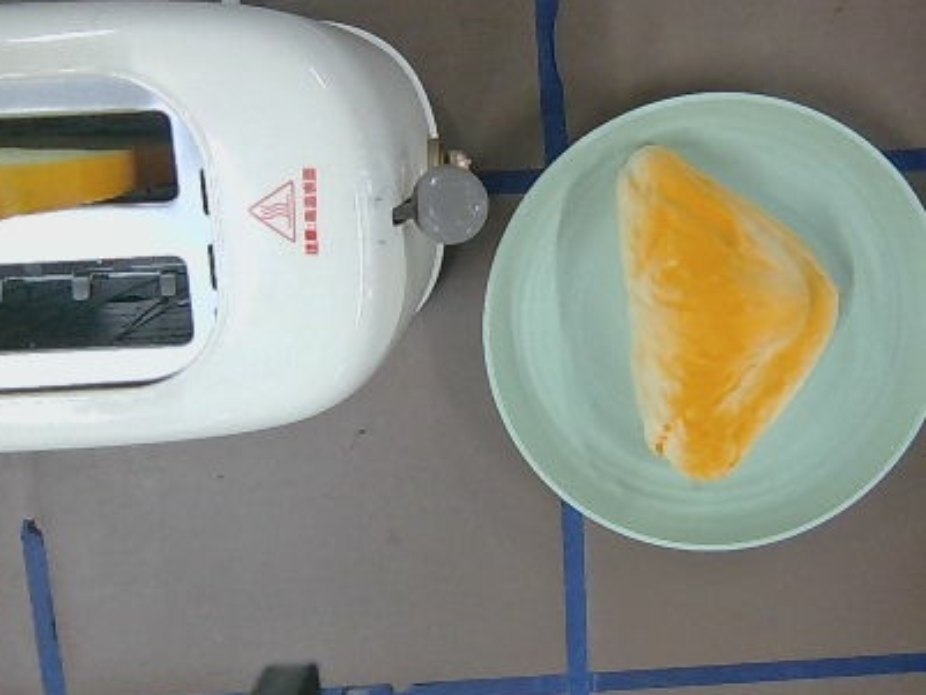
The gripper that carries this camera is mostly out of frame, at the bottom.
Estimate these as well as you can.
How far apart sideways are the gripper tips and the plate at (553, 299), and in what direction, in mm? A rough figure will do.
=> left 17 millimeters
Using the camera on my hand, how far up or down is the plate at (553, 299) from where I point, in mm? A rough figure will do.
=> up 27 millimeters
